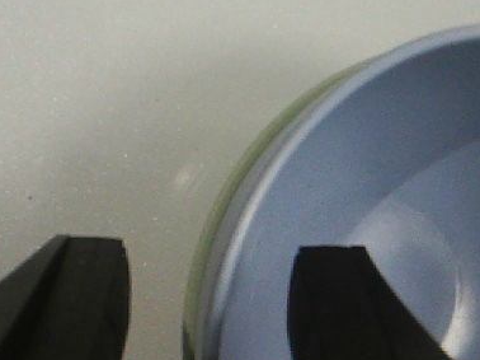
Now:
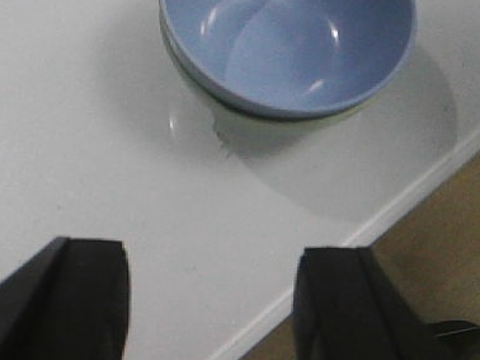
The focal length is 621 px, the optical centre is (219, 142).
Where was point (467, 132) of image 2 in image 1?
out of view
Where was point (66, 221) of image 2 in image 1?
out of view
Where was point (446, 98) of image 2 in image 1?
out of view
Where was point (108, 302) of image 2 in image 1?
on the gripper
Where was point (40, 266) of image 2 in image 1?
on the gripper
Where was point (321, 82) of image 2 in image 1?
out of view
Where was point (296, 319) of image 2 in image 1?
on the gripper
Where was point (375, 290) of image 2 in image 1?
on the gripper
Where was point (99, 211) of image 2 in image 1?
out of view
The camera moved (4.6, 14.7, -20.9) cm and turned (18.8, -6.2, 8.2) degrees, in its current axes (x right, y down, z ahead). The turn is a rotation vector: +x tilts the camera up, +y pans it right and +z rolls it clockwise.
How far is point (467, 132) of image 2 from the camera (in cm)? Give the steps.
In image 1: out of view, so can't triangulate
Estimated depth: about 36.6 cm
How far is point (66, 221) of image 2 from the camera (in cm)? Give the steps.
In image 1: out of view, so can't triangulate
Estimated depth: about 33.6 cm
